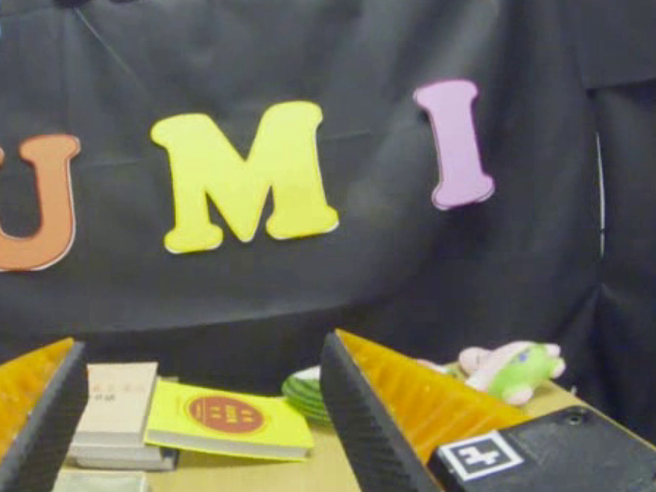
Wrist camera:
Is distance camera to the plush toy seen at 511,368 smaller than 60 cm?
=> Nope.
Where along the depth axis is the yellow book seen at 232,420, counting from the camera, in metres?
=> 0.748 m.
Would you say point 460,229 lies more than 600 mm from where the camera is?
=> Yep.
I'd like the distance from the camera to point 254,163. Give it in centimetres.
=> 96.9 cm.
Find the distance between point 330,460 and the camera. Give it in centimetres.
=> 73.4 cm.
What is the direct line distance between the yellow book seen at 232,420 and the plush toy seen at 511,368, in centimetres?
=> 47.4 cm.
